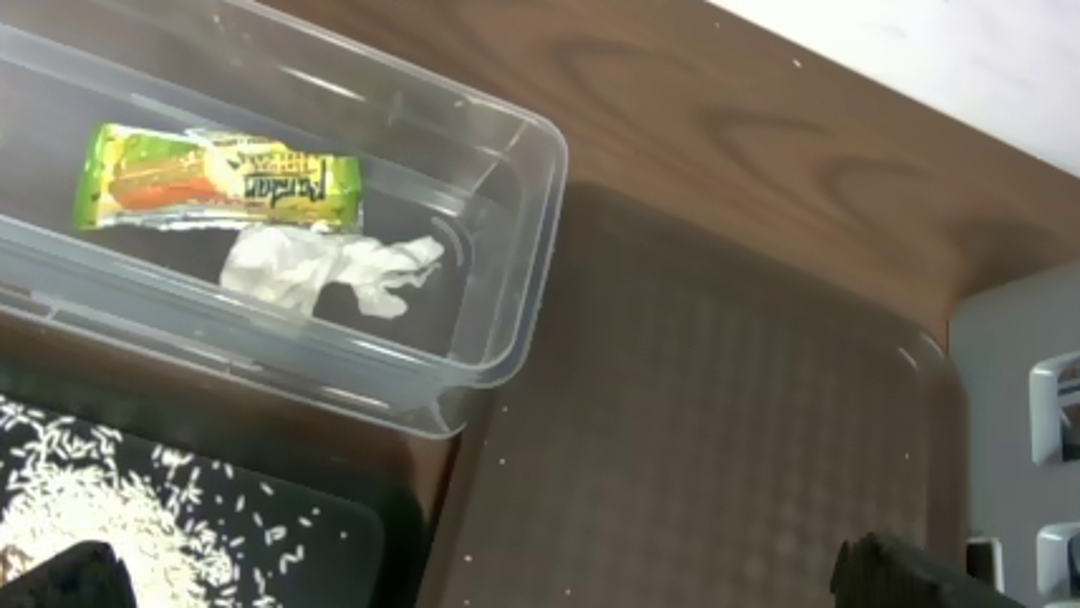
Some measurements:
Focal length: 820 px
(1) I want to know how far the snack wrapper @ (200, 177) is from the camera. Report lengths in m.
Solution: 0.409 metres
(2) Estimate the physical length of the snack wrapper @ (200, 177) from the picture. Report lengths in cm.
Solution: 13.1 centimetres
